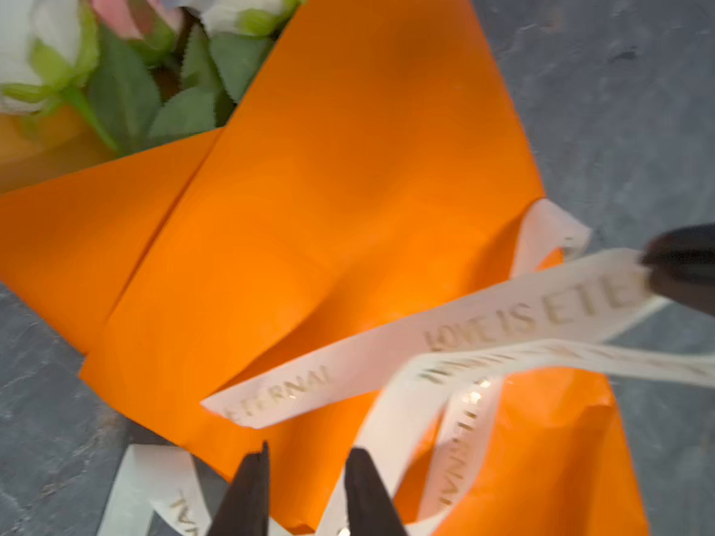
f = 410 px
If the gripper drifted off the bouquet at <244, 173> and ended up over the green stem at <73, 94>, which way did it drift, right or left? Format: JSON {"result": "left"}
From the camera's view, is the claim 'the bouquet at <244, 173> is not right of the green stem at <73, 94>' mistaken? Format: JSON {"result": "yes"}
